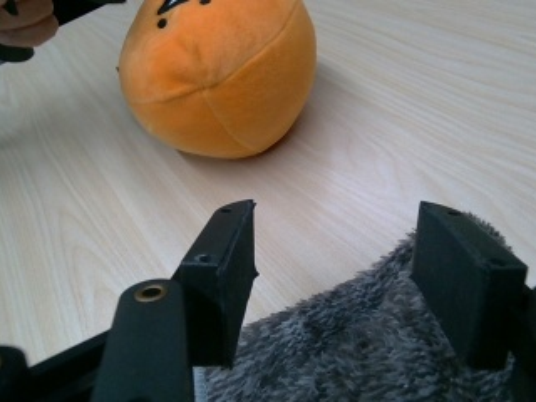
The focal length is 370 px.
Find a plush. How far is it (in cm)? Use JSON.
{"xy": [221, 74], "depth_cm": 18.9}
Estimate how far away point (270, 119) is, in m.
0.219
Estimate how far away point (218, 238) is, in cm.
8.2
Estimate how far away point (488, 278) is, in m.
0.070
